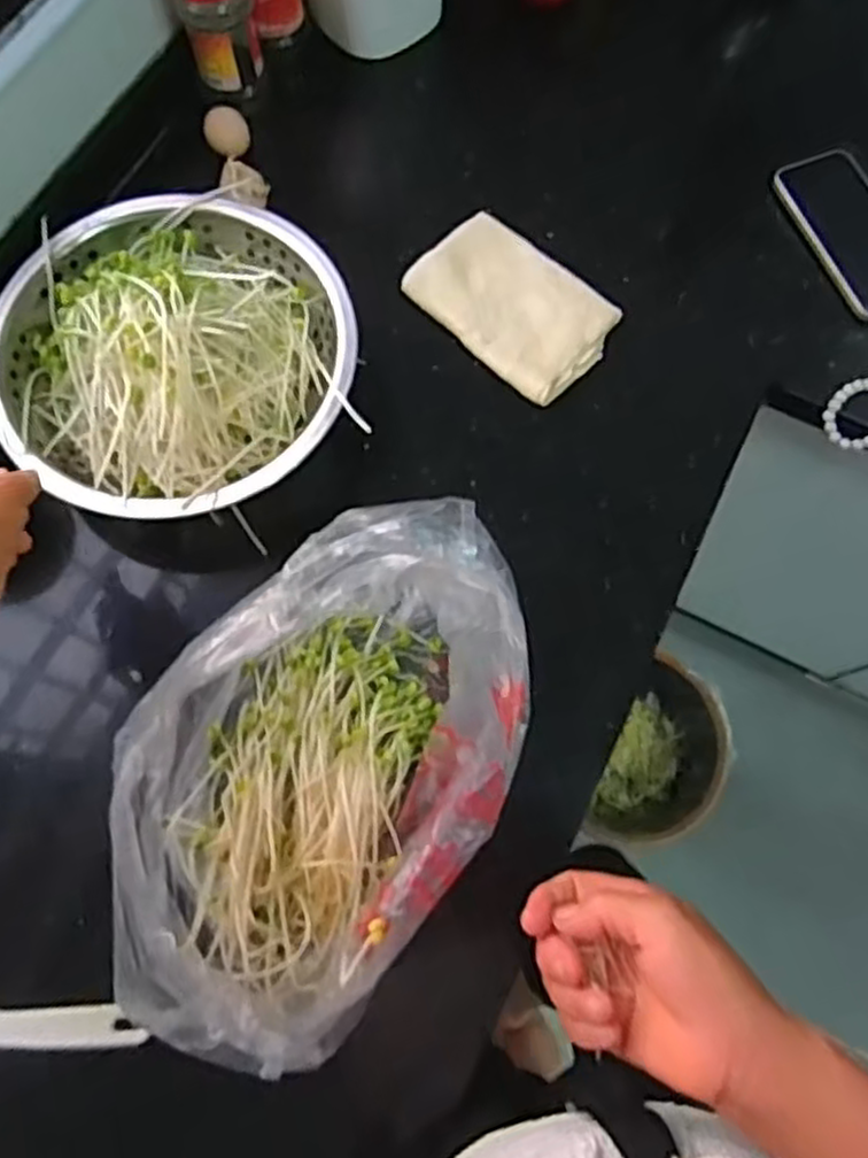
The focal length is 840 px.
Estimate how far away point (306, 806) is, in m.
0.455
